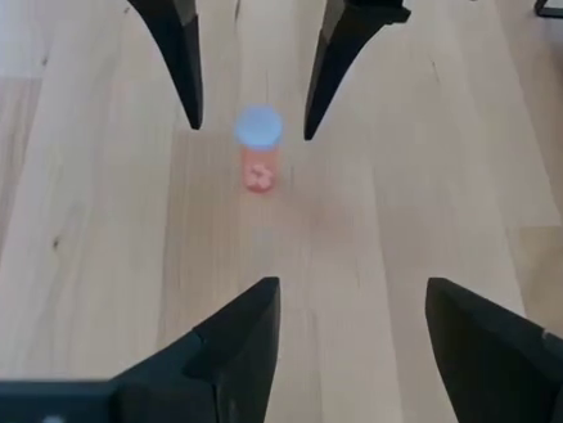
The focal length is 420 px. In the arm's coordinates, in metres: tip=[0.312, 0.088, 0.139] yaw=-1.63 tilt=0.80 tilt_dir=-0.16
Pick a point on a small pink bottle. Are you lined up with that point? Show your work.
Small pink bottle: at (260, 121)
Where the gripper would land, going straight down: (304, 372)
Offset right in the picture ≈ -0.030 m
Offset up in the picture ≈ 0.125 m
Picture right, in the arm's axes = (cos(yaw), sin(yaw)) = (cos(-1.63), sin(-1.63)) = (-0.059, -0.998)
Picture up, in the arm's axes = (-sin(yaw), cos(yaw)) = (0.998, -0.059)
Move = offset right * picture right + offset up * picture up = -0.030 * (-0.059, -0.998) + 0.125 * (0.998, -0.059) = (0.127, 0.023) m
New position = tip + move = (0.312, 0.088) + (0.127, 0.023) = (0.439, 0.111) m
Distance to move = sqrt(0.127^2 + 0.023^2) = 0.129 m
Lined up (within 0.02 m)? 0.129 >= 0.02, so no
